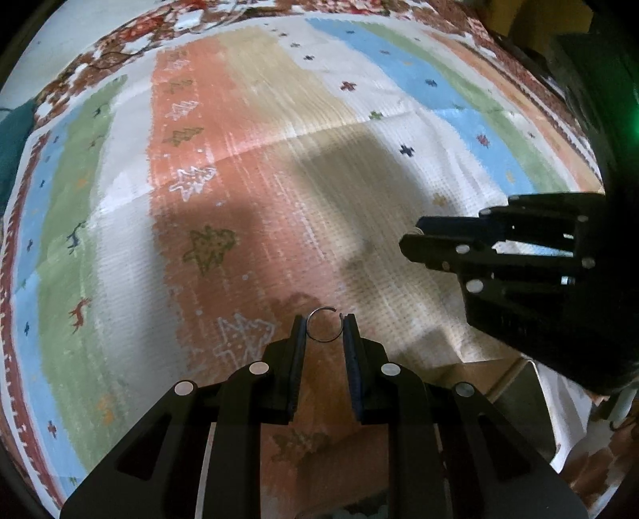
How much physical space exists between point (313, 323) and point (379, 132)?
18.7cm

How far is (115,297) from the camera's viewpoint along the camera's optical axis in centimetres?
13.9

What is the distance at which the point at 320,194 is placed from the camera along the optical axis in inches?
7.24

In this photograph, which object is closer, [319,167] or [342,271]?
[342,271]

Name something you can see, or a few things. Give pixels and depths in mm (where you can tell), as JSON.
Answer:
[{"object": "striped cloth", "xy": [255, 167], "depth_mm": 189}, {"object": "thin silver open hoop", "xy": [323, 324]}]

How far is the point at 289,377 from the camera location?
75 millimetres

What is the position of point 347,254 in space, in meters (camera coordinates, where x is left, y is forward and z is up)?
(-0.019, 0.169, 0.004)

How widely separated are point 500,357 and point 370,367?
145 millimetres

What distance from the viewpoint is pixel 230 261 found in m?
0.160

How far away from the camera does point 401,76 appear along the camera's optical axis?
0.875 feet

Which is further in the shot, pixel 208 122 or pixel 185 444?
pixel 208 122

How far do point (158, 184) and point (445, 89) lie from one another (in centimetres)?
39.5

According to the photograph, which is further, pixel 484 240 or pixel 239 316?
pixel 239 316

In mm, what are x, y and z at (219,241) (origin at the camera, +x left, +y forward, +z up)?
(71, 164, 13)

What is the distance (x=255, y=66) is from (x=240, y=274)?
29.5cm

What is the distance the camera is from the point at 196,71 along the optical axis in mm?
248

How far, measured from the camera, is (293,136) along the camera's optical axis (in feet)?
0.671

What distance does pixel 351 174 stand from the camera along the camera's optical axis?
0.635 ft
